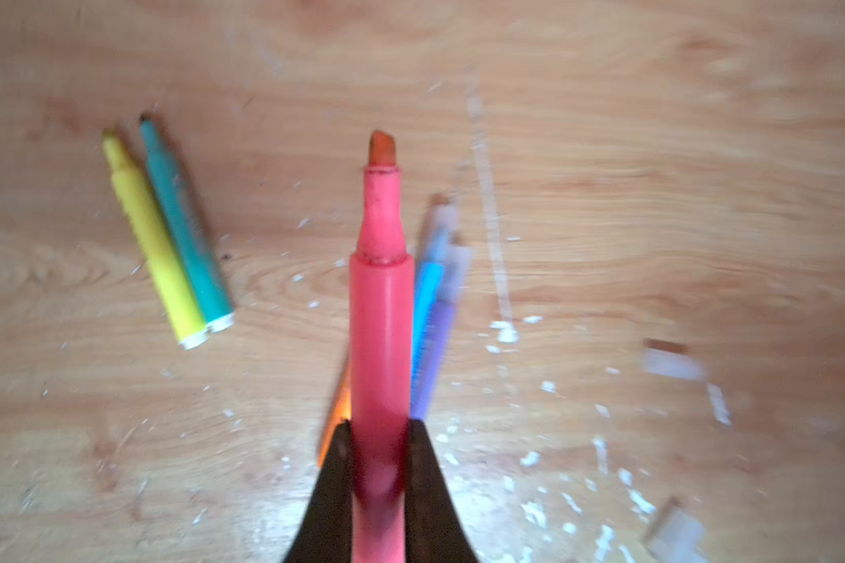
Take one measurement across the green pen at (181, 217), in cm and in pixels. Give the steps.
Physical span ≈ 12.4 cm
Edges: (143, 114), (223, 329)
Apparent span = √((223 - 143)² + (329 - 114)²) = 229 px
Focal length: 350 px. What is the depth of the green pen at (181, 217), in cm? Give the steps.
Depth = focal length × physical span / apparent span = 350 × 12.4 / 229 = 19.0 cm
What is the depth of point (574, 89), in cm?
25.7
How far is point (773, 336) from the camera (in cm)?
26.7
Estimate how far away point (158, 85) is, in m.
0.21
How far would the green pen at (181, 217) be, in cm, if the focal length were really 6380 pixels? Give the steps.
Depth = focal length × physical span / apparent span = 6380 × 12.4 / 229 = 345.5 cm
